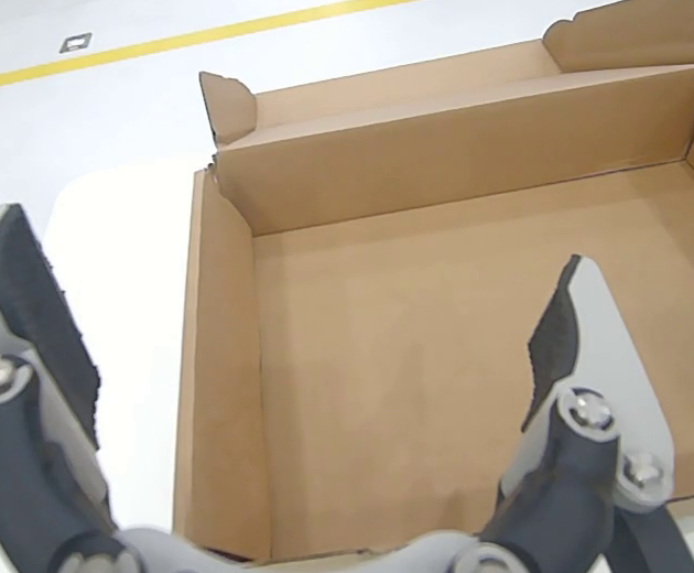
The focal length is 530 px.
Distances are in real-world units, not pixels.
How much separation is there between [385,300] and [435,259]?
0.043 metres

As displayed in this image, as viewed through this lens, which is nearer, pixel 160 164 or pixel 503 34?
pixel 160 164

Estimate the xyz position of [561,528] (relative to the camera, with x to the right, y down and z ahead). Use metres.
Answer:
(0.027, 0.031, 0.072)

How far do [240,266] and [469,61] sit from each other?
1.201ft

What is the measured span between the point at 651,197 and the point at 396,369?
0.652 ft

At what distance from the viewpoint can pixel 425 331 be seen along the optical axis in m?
0.306

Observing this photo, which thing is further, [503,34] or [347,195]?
[503,34]

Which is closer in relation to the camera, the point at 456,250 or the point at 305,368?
the point at 305,368

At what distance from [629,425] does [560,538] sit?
0.097 feet

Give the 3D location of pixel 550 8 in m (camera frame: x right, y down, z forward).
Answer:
(0.690, -0.936, 1.744)

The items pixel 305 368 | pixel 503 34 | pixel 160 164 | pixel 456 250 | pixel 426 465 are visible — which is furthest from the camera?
pixel 503 34

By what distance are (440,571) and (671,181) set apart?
35.8 cm

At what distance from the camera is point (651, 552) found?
8.1cm

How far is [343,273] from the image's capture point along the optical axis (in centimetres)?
33.5

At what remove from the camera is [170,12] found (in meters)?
2.043

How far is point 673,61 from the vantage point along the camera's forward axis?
0.354m

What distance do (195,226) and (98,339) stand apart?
0.115 m

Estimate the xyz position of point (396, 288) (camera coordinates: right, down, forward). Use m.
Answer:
(0.029, 0.001, 0.325)

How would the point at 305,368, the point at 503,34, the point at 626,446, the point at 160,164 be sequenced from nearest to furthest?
1. the point at 626,446
2. the point at 305,368
3. the point at 160,164
4. the point at 503,34

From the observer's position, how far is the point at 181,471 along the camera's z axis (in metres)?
0.206

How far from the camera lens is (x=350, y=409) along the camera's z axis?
0.930 ft

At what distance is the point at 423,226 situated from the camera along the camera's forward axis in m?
0.350

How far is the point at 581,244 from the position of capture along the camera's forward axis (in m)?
0.328
